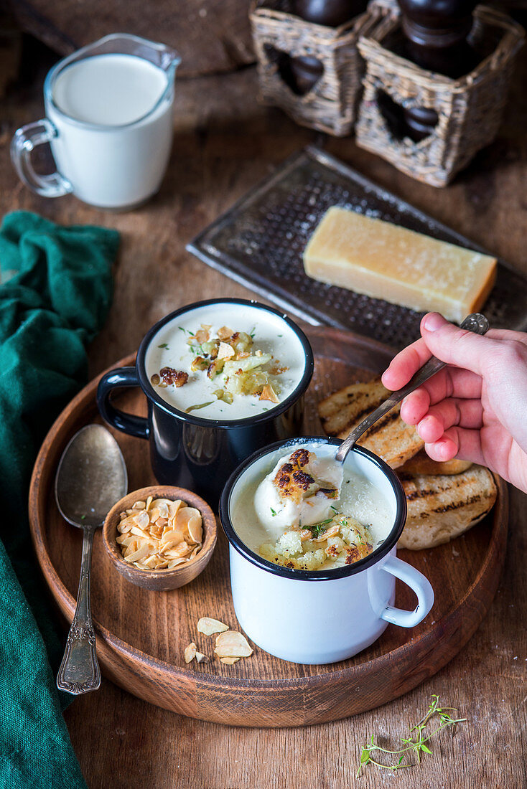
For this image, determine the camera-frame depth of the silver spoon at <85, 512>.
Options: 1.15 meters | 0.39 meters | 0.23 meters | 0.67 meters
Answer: 0.67 meters
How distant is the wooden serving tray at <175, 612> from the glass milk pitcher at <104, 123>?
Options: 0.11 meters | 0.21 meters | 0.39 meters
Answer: 0.39 meters
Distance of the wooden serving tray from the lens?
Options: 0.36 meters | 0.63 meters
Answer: 0.63 meters
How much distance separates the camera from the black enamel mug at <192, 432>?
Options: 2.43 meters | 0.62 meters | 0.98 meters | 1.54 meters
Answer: 0.62 meters
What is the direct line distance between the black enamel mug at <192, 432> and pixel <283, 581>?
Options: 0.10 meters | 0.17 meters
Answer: 0.10 meters
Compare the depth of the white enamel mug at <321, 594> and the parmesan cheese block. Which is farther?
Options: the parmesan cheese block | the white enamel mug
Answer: the parmesan cheese block
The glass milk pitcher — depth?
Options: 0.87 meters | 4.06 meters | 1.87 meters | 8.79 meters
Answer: 0.87 meters
